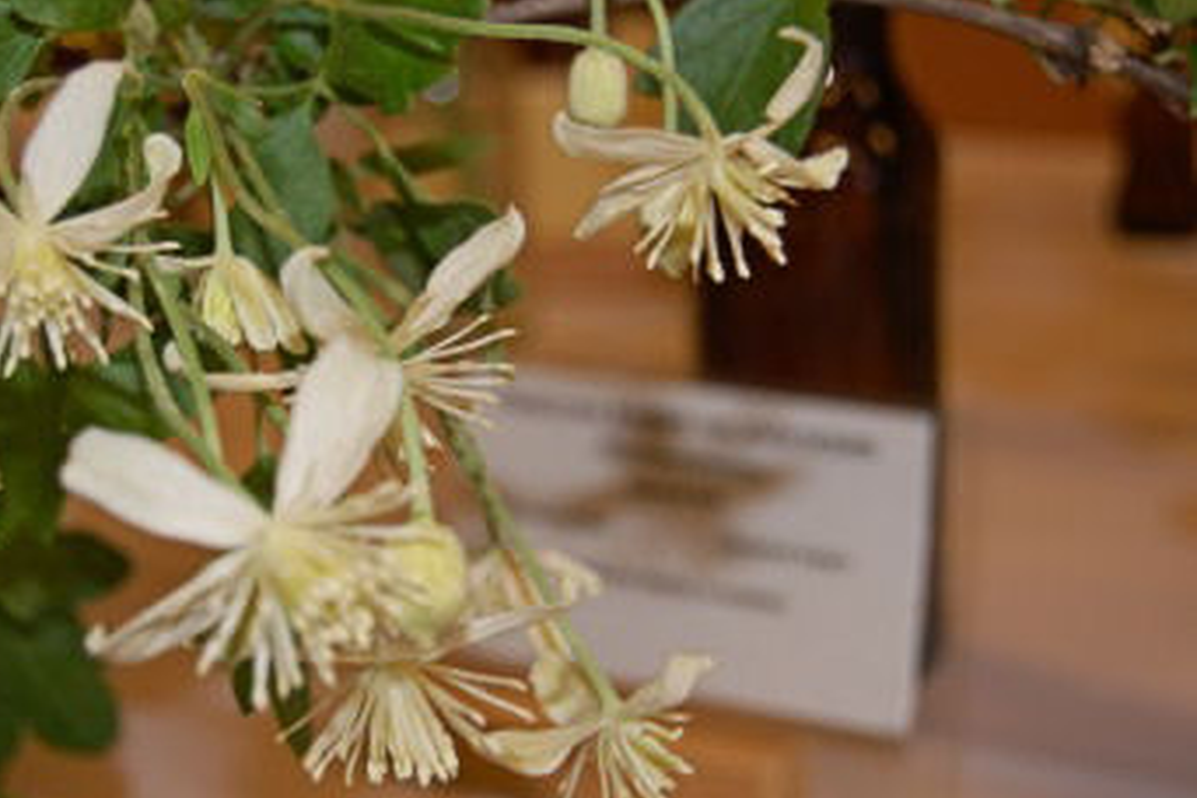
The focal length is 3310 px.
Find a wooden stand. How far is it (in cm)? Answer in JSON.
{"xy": [719, 785], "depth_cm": 73.9}
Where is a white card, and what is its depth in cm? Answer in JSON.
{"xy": [736, 533], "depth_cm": 78.3}
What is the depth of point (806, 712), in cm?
76.4
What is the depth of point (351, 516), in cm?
42.3
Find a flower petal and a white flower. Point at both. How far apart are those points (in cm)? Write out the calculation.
Flower petal: pixel (159, 491), depth ~ 41.4 cm
White flower: pixel (260, 547), depth ~ 42.0 cm
Offset in the image plane ~ 1.4 cm
Depth offset = 42.0 - 41.4 = 0.6 cm
Total distance = sqrt(offset in the image plane**2 + depth offset**2) = sqrt(1.4**2 + 0.6**2) = 1.5 cm
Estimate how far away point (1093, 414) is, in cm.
95.7
